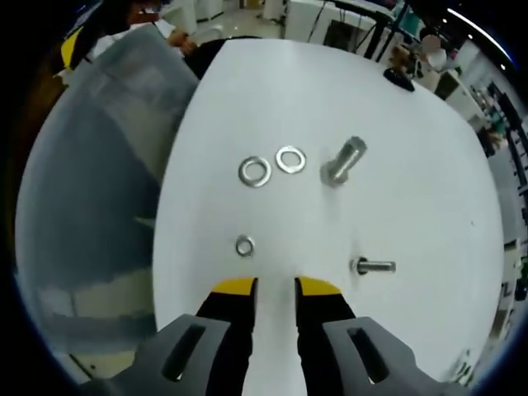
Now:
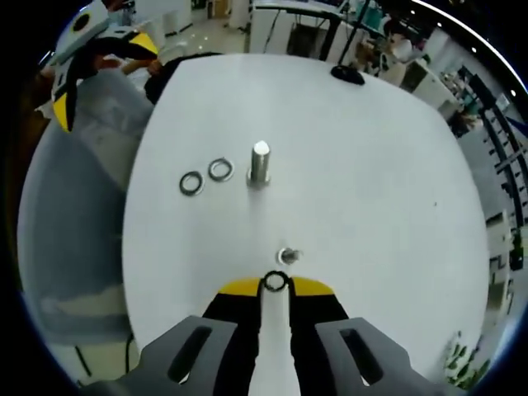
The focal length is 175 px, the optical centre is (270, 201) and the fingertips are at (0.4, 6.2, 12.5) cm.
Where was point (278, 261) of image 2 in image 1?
[352, 270]
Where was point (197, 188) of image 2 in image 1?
[261, 178]
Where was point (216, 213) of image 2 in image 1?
[285, 210]
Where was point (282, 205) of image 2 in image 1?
[347, 206]
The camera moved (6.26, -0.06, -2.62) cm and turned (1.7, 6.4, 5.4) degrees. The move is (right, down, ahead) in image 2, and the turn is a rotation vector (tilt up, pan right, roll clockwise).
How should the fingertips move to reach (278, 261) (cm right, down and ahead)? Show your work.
Match in image 1: (352, 270)
Lens distortion: too large to triangulate
Depth ~ 19.5 cm
Right of the camera ~ 1.0 cm
Down from the camera ~ 7.1 cm
From the fingertips = (right, down, depth) - fingertips = (1.0, 7.1, 19.5) - (0.4, 6.2, 12.5) = (0.6, 0.9, 7.0) cm
Would the fingertips close on that exact spot? no
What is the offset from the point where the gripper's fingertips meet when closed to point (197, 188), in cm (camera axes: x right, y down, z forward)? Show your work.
Match in image 1: (261, 178)
Lens distortion: too large to triangulate
Depth ~ 21.2 cm
Right of the camera ~ -9.4 cm
Down from the camera ~ -1.6 cm
From the fingertips = (right, down, depth) - fingertips = (-9.4, -1.6, 21.2) - (0.4, 6.2, 12.5) = (-9.8, -7.8, 8.7) cm
Would the fingertips close on that exact spot? no
